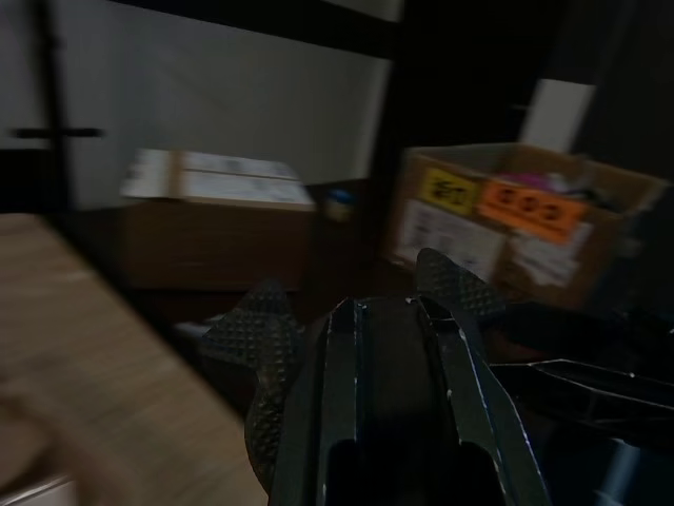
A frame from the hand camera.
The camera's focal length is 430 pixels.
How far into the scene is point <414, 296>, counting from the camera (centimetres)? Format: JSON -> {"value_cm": 10.5}
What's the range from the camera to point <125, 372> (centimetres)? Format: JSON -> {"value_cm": 37.8}
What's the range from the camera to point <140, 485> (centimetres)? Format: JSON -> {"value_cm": 28.7}
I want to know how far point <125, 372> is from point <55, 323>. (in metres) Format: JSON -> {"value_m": 0.109}
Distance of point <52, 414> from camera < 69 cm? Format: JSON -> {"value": true}
